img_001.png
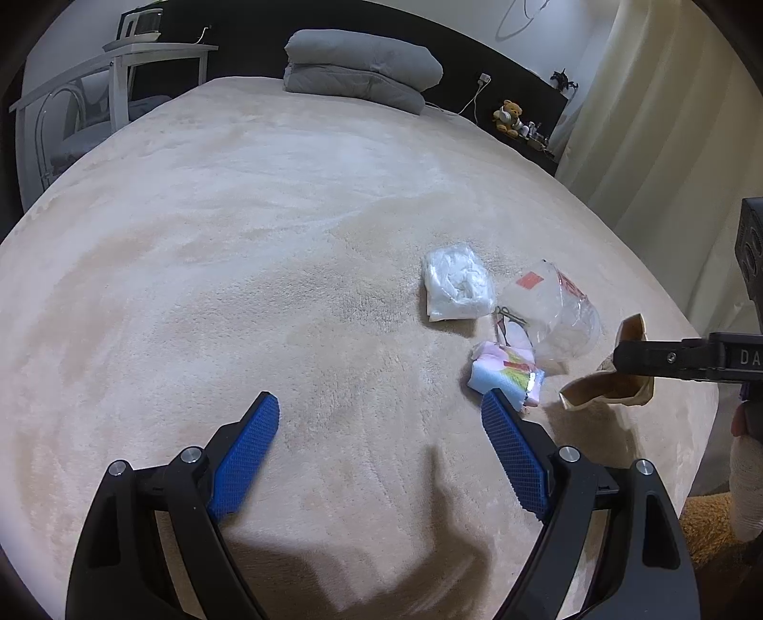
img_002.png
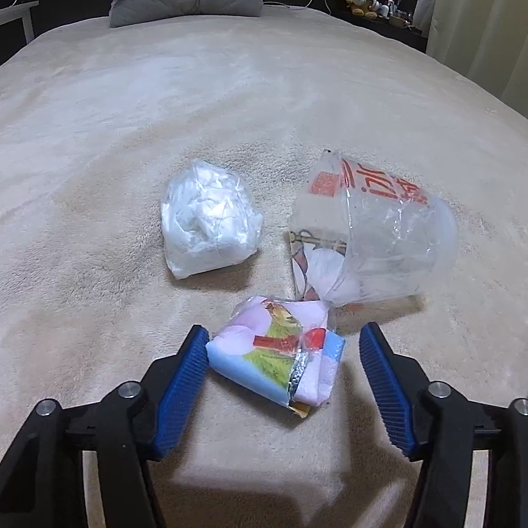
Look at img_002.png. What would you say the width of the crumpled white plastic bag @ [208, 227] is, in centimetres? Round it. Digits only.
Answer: 5
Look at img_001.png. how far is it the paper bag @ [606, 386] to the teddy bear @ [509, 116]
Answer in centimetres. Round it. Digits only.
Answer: 204
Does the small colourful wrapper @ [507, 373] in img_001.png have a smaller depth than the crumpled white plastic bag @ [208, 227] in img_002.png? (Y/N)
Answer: N
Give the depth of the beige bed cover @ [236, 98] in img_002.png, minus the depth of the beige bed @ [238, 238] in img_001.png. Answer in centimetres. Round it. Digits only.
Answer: 9
